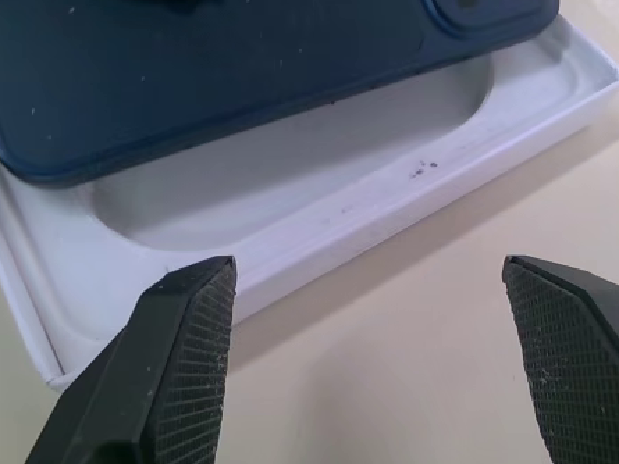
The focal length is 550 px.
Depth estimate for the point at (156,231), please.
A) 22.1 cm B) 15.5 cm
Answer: B)
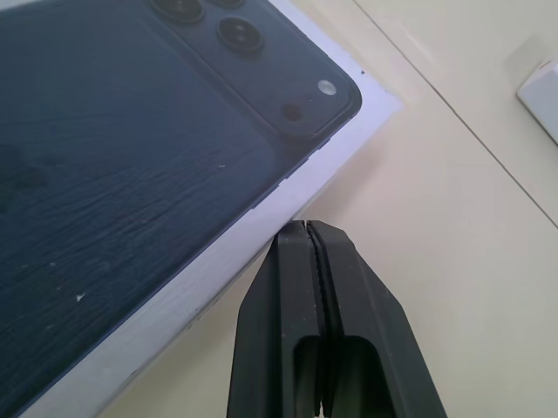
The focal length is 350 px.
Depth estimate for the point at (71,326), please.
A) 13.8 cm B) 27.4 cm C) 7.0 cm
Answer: C)
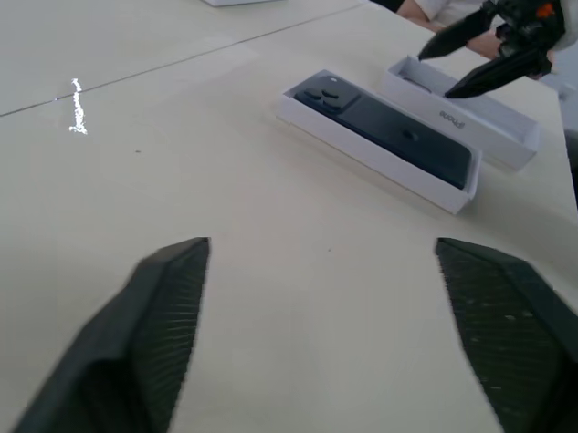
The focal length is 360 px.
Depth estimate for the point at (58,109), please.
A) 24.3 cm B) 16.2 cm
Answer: A)
